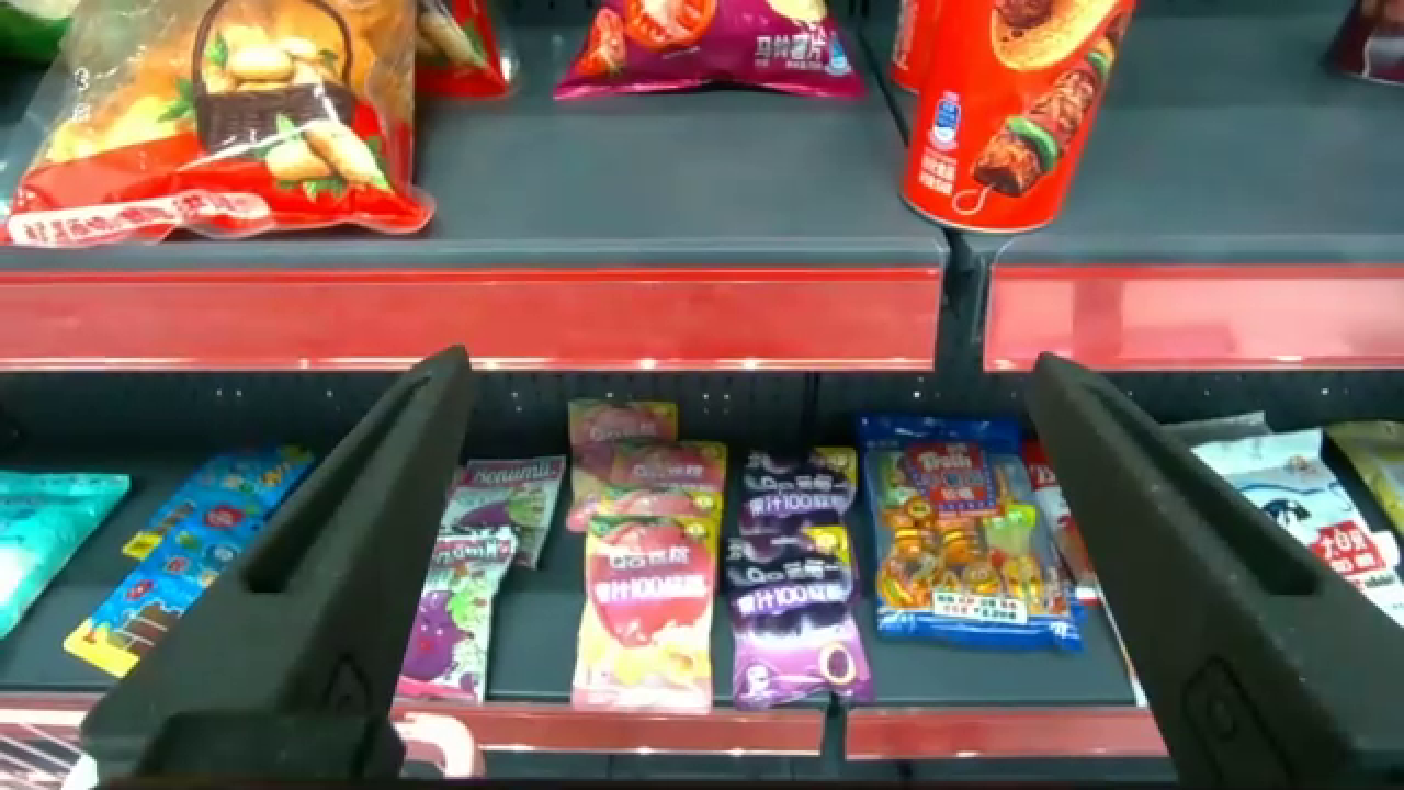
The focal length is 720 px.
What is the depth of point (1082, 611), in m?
0.604
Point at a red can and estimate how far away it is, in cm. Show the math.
Location: (1021, 73)
Opposite edges: (923, 88), (1091, 124)
Span in pixels = √((1091 - 923)² + (124 - 88)²) = 172 px
Actual span ≈ 6.1 cm
Distance = focal length · actual span / span in pixels = 720 · 6.1 / 172 = 25.5 cm
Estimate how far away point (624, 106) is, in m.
0.384
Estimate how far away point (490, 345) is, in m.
0.276
